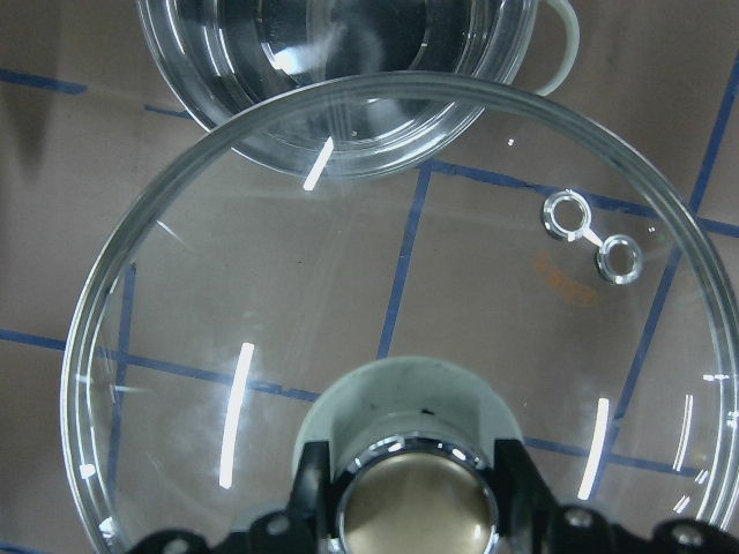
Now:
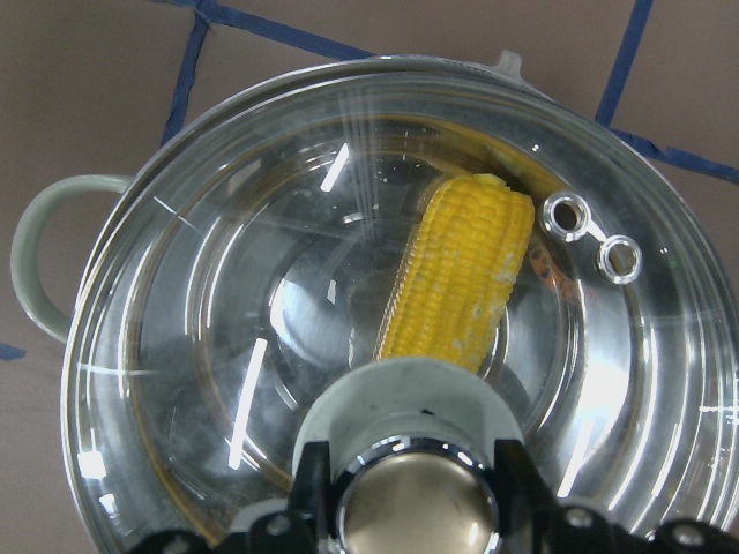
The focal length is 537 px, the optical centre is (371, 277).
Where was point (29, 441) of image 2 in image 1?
[97, 157]
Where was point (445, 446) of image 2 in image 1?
moved
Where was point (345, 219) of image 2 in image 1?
out of view
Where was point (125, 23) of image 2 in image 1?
out of view
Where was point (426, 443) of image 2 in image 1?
moved
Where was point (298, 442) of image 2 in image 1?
moved
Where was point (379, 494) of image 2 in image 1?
moved
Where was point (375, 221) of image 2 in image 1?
out of view
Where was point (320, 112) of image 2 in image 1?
out of view
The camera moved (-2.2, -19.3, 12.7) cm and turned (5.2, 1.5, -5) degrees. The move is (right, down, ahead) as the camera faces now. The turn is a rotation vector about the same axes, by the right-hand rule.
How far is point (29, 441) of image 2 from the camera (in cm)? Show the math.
Same point in image 1: (97, 157)
Lens distortion: small
Corrected for the turn = (97, 157) rotated by (-5.2, -1.5, 5) degrees = (94, 182)
Shift in y = 182 − 441 = -259 px
Pixels from centre = 182 − 277 = -95 px
Depth = (focal length × move down − pixels from centre × move ahead) ÷ shift = (537 × (-19.3) − (-95) × 12.7) ÷ (-259) = (-10364.1 − (-1206.5)) ÷ (-259) = -9157.6 ÷ (-259) = 35.4 cm
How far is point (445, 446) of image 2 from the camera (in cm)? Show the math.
Same point in image 1: it moved, so can't triangulate
Estimated depth ≈ 13.6 cm
